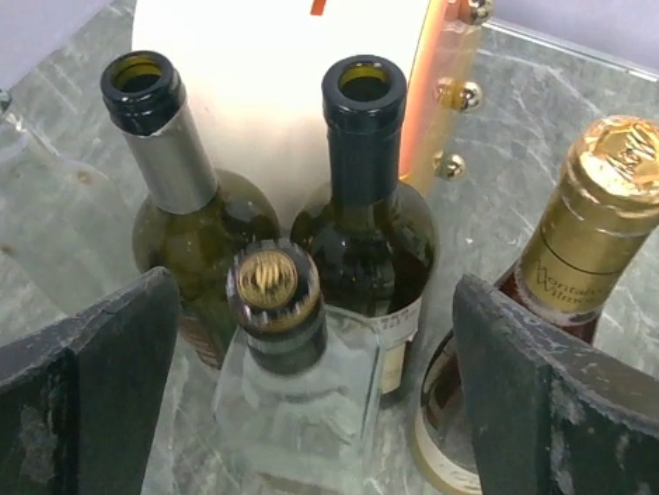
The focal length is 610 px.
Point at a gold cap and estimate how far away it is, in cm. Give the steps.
Position in the image: (623, 174)
Endpoints: (558, 181), (641, 244)
Size in the image = √((641 - 558)² + (244 - 181)²) = 104 px
True size ≈ 2.6 cm
Distance = focal length · true size / size in the image = 610 · 2.6 / 104 = 15.2 cm
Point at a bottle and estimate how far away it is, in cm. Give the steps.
Position in the image: (363, 226)
Endpoints: (302, 209), (435, 238)
Size in the image = √((435 - 302)² + (238 - 209)²) = 136 px
True size ≈ 6.3 cm
Distance = focal length · true size / size in the image = 610 · 6.3 / 136 = 28.3 cm
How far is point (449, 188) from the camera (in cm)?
53.8
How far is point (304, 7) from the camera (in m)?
0.316
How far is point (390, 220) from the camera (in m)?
0.261
